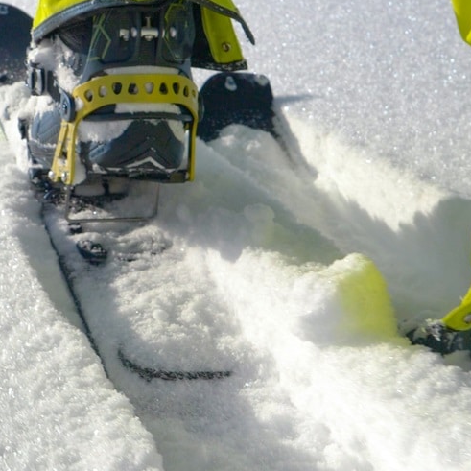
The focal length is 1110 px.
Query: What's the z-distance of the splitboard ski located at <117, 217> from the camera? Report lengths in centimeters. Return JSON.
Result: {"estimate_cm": 107.7}
